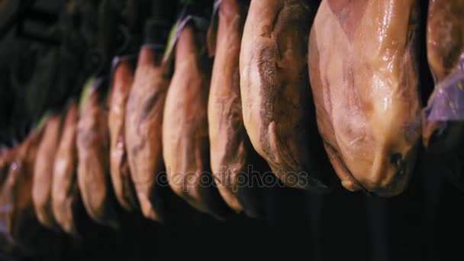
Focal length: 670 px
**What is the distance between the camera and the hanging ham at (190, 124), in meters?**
~2.09 meters

